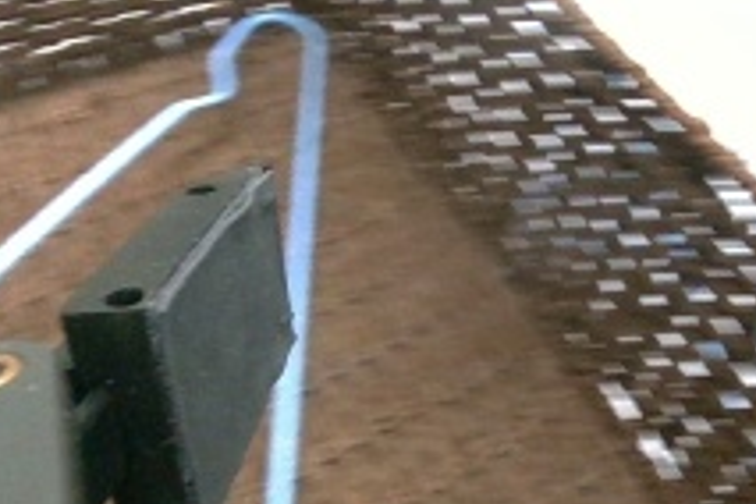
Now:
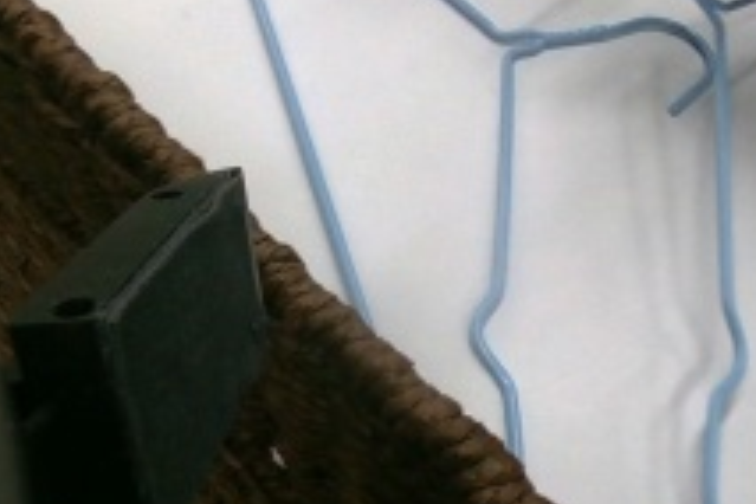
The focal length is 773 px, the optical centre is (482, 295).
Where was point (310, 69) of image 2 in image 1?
hidden
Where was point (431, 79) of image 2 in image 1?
[752, 154]
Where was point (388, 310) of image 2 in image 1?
hidden
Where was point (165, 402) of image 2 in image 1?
on the gripper
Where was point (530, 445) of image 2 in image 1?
out of view
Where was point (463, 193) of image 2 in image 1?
out of view
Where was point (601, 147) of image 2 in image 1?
out of view
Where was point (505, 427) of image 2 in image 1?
out of view
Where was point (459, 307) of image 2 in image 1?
out of view
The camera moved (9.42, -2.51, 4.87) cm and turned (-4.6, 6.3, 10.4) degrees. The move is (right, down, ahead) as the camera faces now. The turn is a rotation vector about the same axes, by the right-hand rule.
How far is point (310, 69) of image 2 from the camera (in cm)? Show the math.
Same point in image 1: hidden, so can't triangulate
Estimated depth: about 31.8 cm
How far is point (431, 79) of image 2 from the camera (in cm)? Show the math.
Same point in image 1: (752, 154)
Lens distortion: small
With the camera's turn undone = (752, 154) rotated by (4.6, -6.3, -10.4) degrees = (630, 56)
Disparity in x = 630 - 431 = 199 px
Pixels from centre = 630 - 482 = 148 px
Depth = (focal length * move right - pixels from centre * move ahead) / disparity = (773 * 9.42 - 148 * 4.87) / 199 = (7281.66 - 720.76) / 199 = 6560.9 / 199 = 33.0 cm
